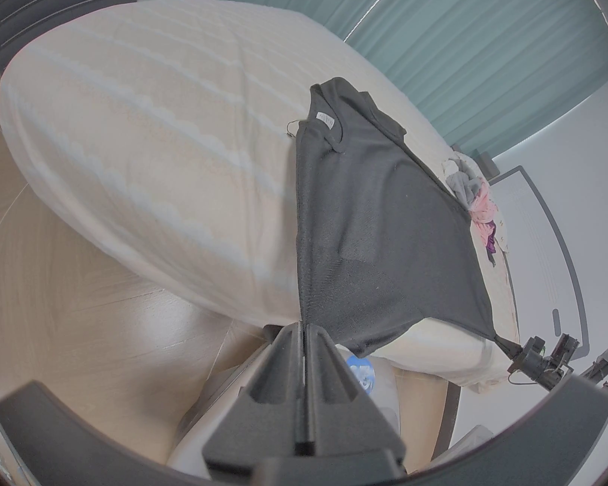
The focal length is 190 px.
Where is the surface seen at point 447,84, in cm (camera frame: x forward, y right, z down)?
(100.5, 113.9, -123.4)

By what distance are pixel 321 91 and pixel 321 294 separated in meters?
0.326

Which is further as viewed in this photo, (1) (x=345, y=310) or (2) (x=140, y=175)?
(1) (x=345, y=310)

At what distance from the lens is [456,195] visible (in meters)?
0.568

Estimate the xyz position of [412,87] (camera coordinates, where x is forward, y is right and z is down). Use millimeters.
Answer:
(1139, 873, -1233)

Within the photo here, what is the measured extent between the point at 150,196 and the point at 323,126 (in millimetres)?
220

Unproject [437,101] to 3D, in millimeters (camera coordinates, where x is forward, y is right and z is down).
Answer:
(1153, 1112, -1150)

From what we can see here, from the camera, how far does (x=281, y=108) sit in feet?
0.720

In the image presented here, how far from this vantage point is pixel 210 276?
17.2 centimetres

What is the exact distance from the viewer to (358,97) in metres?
0.305

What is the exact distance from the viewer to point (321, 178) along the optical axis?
0.659 ft

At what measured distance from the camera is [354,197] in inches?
8.70

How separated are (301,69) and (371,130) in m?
0.192

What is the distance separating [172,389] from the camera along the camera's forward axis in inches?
13.88

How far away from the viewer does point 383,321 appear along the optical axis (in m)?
0.190

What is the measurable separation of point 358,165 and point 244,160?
158mm

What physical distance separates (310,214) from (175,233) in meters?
0.115

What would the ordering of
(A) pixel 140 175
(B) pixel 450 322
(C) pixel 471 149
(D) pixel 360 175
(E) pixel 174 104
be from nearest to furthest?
(A) pixel 140 175
(E) pixel 174 104
(D) pixel 360 175
(B) pixel 450 322
(C) pixel 471 149

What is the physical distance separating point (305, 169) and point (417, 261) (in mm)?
203

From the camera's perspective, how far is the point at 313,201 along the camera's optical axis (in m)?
0.181

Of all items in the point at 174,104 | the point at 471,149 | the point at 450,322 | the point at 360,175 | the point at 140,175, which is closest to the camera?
the point at 140,175

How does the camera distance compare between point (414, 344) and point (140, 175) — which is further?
point (414, 344)

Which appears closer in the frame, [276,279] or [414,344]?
[276,279]
